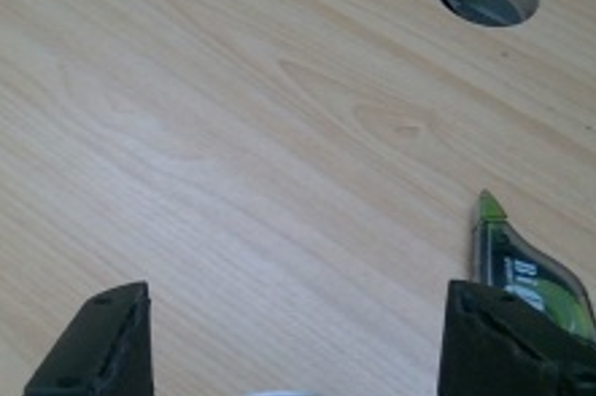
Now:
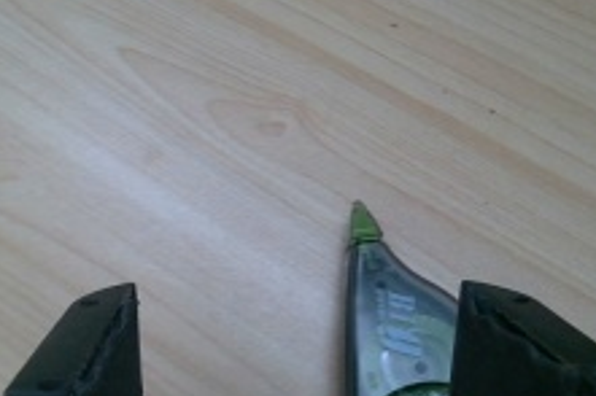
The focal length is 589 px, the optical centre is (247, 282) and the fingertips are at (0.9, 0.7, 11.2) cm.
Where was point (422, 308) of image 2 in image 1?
[543, 274]
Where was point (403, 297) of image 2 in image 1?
[526, 265]
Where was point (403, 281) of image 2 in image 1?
[525, 253]
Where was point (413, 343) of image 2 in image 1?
[537, 300]
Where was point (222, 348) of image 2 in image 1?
[373, 300]
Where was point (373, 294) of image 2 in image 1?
[501, 262]
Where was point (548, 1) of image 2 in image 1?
out of view
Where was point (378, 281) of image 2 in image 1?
[506, 251]
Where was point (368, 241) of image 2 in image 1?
[494, 221]
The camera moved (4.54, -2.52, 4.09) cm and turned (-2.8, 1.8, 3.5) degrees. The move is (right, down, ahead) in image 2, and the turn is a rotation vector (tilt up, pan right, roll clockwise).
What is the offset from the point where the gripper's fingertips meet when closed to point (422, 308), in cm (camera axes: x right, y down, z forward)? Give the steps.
In image 1: (543, 274)
Lens distortion: small
With the camera's turn undone = (543, 274) rotated by (2.8, -1.8, -3.5) degrees = (519, 228)
Disparity in x = 519 - 422 = 97 px
Pixels from centre = 519 - 247 = 272 px
Depth = (focal length * move right - pixels from centre * move ahead) / disparity = (589 * 4.54 - 272 * 4.09) / 97 = (2674.06 - 1112.48) / 97 = 1561.58 / 97 = 16.1 cm
Right of the camera = (x - centre x) * depth / focal length = (422 - 247) * 16.1 / 589 = 4.8 cm
Down from the camera = (y - centre y) * depth / focal length = (308 - 282) * 16.1 / 589 = 0.7 cm
Offset = (right, down, depth) - fingertips = (4.8, 0.7, 16.1) - (0.9, 0.7, 11.2) = (3.9, 0.0, 4.9) cm
Between the fingers? no
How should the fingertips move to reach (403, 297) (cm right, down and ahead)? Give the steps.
In image 1: (526, 265)
Lens distortion: small
With the camera's turn undone = (526, 265) rotated by (2.8, -1.8, -3.5) degrees = (502, 220)
Disparity in x = 502 - 403 = 99 px
Pixels from centre = 502 - 247 = 255 px
Depth = (focal length * move right - pixels from centre * move ahead) / disparity = (589 * 4.54 - 255 * 4.09) / 99 = (2674.06 - 1042.95) / 99 = 1631.11 / 99 = 16.5 cm
Right of the camera = (x - centre x) * depth / focal length = (403 - 247) * 16.5 / 589 = 4.4 cm
Down from the camera = (y - centre y) * depth / focal length = (297 - 282) * 16.5 / 589 = 0.4 cm
Offset = (right, down, depth) - fingertips = (4.4, 0.4, 16.5) - (0.9, 0.7, 11.2) = (3.5, -0.3, 5.3) cm
Between the fingers? no
